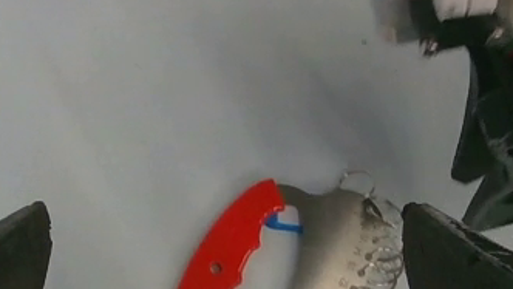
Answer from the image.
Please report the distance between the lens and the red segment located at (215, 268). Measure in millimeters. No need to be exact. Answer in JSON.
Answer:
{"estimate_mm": 326}
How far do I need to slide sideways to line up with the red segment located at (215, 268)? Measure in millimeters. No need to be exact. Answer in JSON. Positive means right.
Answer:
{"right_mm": -5}
